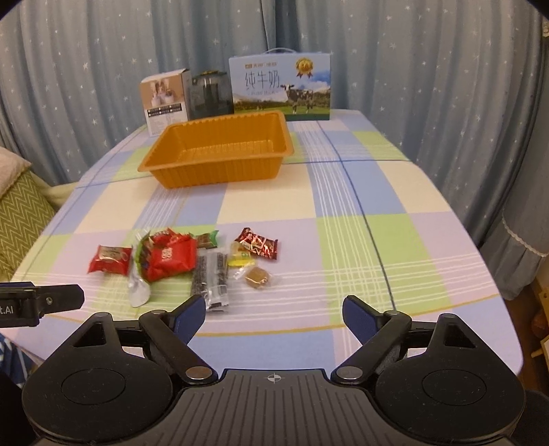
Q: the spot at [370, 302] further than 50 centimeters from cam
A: No.
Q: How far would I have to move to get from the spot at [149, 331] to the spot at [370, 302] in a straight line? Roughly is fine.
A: Close to 24 centimeters.
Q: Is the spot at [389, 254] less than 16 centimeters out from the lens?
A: No.
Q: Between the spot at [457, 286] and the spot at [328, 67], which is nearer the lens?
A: The spot at [457, 286] is in front.
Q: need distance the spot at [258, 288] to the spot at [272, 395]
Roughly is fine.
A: It comes to 24 centimeters.
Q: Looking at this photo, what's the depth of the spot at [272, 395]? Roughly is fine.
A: Maybe 5 centimeters.
